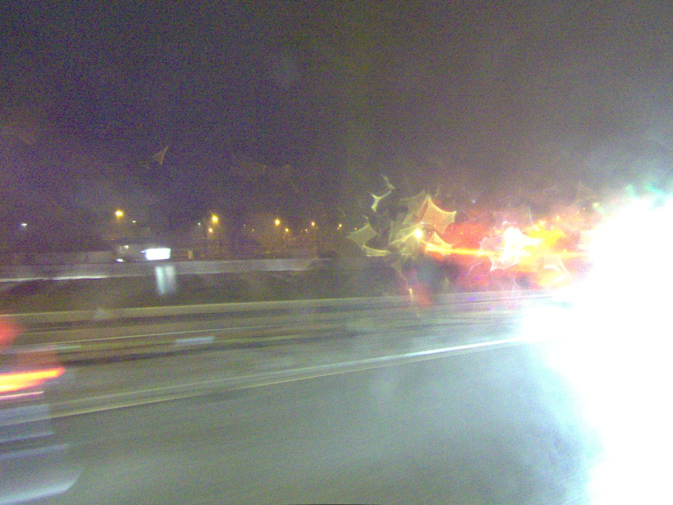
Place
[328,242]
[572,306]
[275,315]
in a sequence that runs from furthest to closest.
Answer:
[328,242] → [572,306] → [275,315]

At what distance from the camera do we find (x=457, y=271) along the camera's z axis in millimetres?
14622

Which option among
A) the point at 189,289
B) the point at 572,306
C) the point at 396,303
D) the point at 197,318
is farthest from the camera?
the point at 572,306

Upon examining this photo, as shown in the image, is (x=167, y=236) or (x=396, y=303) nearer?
(x=396, y=303)

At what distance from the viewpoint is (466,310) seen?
9815 millimetres

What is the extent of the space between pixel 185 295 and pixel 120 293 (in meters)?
1.26

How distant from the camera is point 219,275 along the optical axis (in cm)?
987

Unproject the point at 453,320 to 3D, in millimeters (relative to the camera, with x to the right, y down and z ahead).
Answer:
(2334, 1314, 8257)

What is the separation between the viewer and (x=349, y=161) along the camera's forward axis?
736cm

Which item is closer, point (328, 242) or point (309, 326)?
point (309, 326)

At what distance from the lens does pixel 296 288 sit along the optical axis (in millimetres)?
10454

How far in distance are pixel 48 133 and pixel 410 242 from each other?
34.4 ft

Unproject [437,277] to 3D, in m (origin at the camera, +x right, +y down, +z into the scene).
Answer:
(3.22, 0.78, 13.14)

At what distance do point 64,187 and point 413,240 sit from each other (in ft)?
32.3

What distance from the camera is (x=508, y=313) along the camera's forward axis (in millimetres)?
9604

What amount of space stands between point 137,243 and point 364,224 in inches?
239

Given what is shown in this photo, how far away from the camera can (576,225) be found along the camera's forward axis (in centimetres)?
2206

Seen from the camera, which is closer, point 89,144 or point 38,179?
point 89,144

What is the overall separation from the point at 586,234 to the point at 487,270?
1210 cm

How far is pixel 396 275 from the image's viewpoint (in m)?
12.5

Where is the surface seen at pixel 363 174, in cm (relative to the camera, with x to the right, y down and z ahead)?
(47, -132, 727)

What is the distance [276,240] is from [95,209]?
15.7 feet

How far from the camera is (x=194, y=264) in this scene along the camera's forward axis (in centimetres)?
1017
